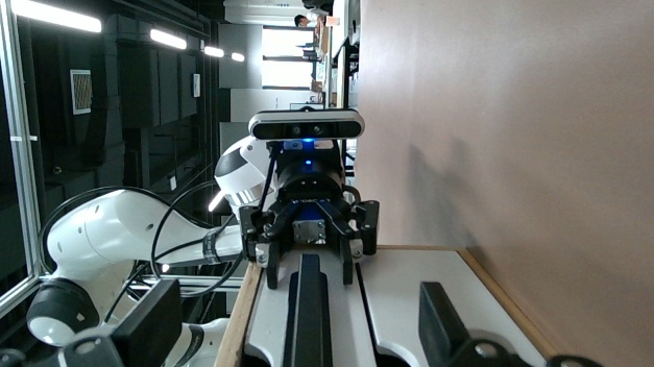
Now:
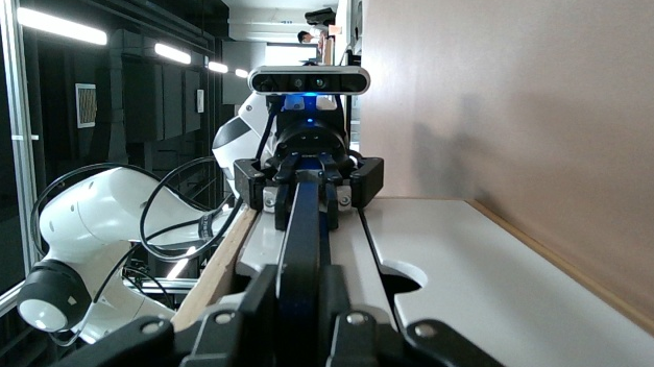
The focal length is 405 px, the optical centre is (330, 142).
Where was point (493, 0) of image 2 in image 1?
[488, 63]
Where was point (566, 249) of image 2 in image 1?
[546, 327]
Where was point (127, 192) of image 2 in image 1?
[132, 214]
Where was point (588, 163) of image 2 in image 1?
[568, 256]
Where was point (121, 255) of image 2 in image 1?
[127, 273]
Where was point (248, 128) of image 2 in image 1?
[250, 163]
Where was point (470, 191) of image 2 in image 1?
[462, 233]
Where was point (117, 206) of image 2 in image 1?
[122, 228]
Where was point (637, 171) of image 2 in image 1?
[609, 282]
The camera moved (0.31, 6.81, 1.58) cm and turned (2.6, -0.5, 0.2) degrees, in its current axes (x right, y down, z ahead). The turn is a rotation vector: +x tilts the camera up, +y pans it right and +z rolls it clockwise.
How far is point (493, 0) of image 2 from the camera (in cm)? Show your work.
Same point in image 1: (488, 63)
Lens distortion: small
With the camera's turn undone = (488, 63) rotated by (-2.6, 0.5, -0.2) degrees = (491, 81)
Shift in y = 81 - 0 = 81 px
Pixels from centre = 81 - 142 = -61 px
Depth = (focal length * move down - pixels from centre * move ahead) / shift = (405 * 6.81 - (-61) * 1.58) / 81 = (2758.05 - (-96.38)) / 81 = 2854.43 / 81 = 35.2 cm
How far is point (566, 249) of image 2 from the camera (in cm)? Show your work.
Same point in image 1: (546, 327)
Lens distortion: small
With the camera's turn undone = (546, 327) rotated by (-2.6, 0.5, -0.2) degrees = (556, 350)
Shift in y = 350 - 249 = 101 px
Pixels from centre = 350 - 142 = 208 px
Depth = (focal length * move down - pixels from centre * move ahead) / shift = (405 * 6.81 - 208 * 1.58) / 101 = (2758.05 - 328.64) / 101 = 2429.41 / 101 = 24.1 cm
